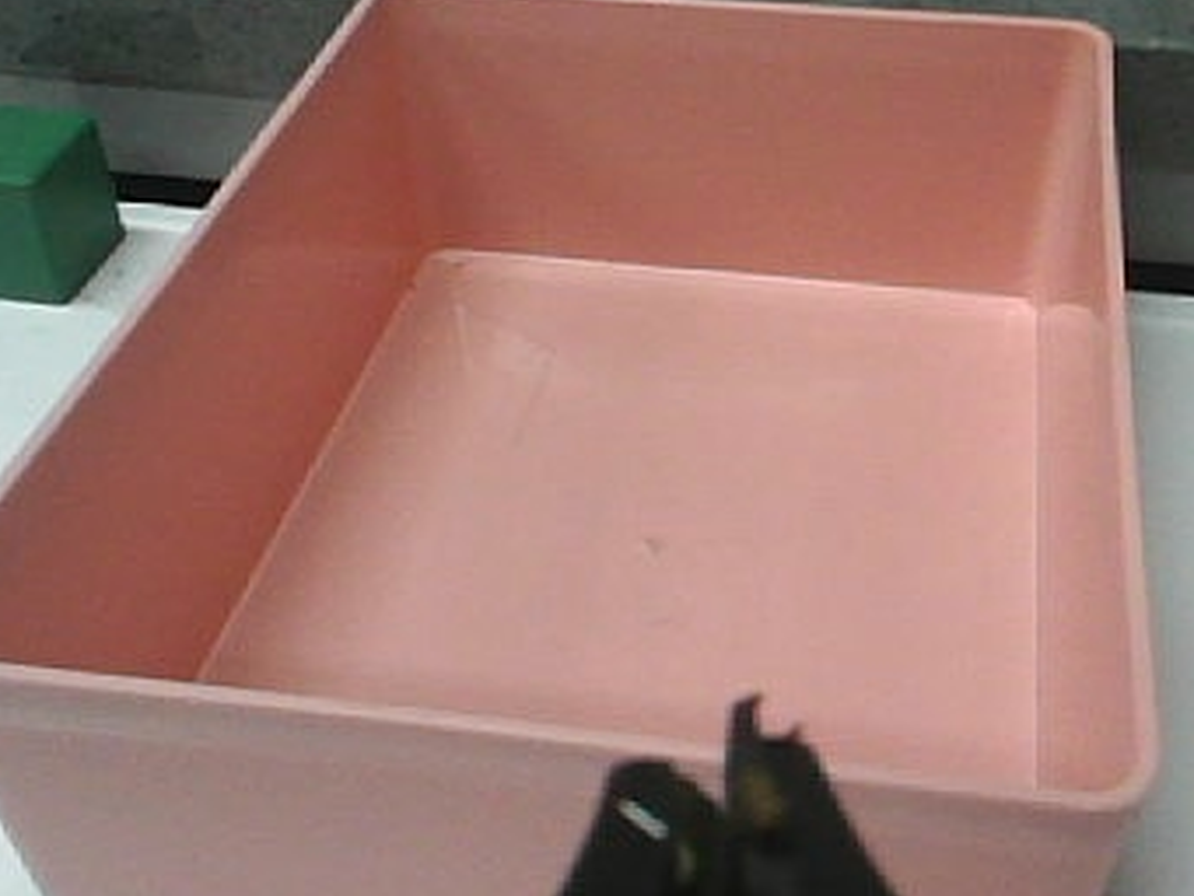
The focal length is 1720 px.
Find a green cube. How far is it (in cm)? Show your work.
Position in the image: (8, 190)
Opposite edges: (12, 106), (12, 299)
Size in pixels = 299 − 106 = 193 px
True size ≈ 6.7 cm
Distance from the camera = focal length × true size ÷ size in pixels = 1720 × 6.7 ÷ 193 = 59.7 cm
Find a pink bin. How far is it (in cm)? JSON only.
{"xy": [621, 365], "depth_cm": 56.5}
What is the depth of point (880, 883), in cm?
9.4
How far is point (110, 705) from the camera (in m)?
0.325
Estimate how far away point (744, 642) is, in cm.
46.7
